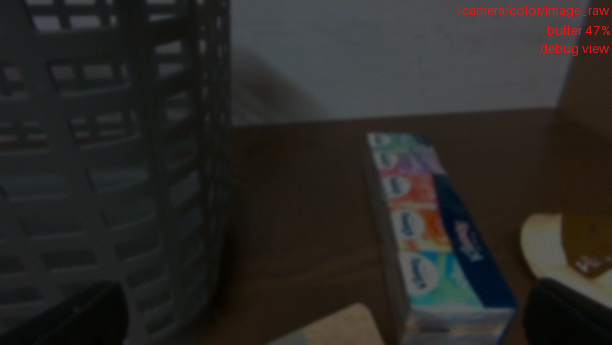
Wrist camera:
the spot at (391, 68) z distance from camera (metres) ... 0.609
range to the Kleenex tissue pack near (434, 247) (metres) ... 0.289
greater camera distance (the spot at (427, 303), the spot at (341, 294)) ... spot at (341, 294)
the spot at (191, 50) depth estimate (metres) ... 0.175
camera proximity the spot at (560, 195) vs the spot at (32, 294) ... spot at (32, 294)
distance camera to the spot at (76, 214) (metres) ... 0.174
